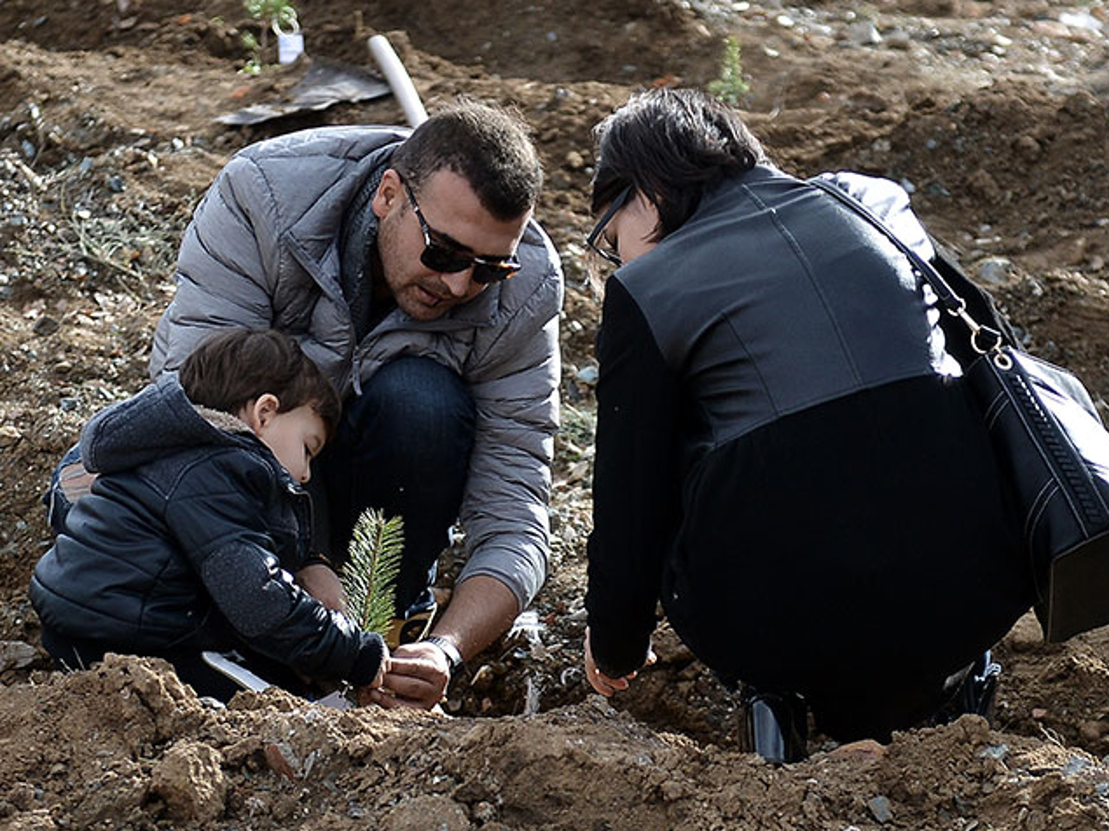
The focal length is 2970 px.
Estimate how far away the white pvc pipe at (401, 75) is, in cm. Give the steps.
Edge pixels: (373, 34), (421, 123)
Real size ~ 42.3 cm
Size in the image = sqrt((421 - 373)**2 + (123 - 34)**2) = 101 px
Depth = focal length * real size / size in the image = 2970 * 42.3 / 101 = 1243.9 cm
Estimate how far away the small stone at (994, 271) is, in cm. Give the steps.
Edge pixels: (975, 268), (1013, 268)
Real size ~ 15.7 cm
Size in the image = 1013 - 975 = 38 px
Depth = focal length * real size / size in the image = 2970 * 15.7 / 38 = 1227.1 cm
